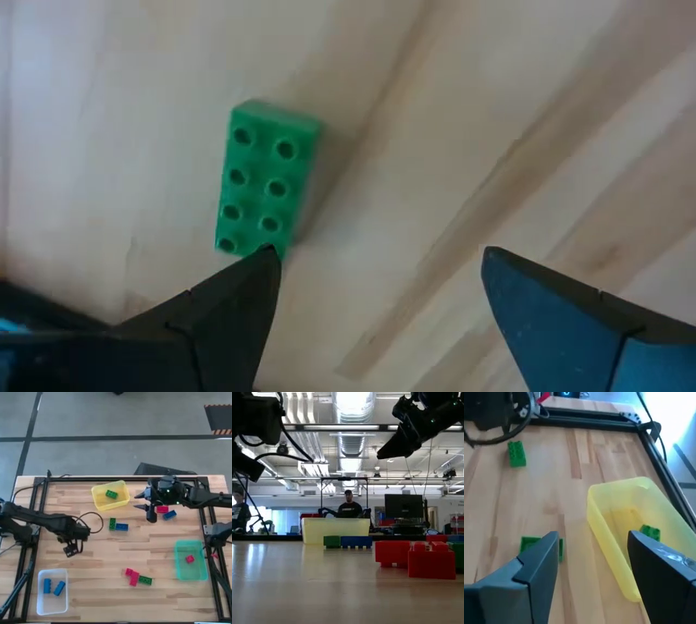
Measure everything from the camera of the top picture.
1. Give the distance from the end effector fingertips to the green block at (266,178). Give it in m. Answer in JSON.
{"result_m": 0.051}
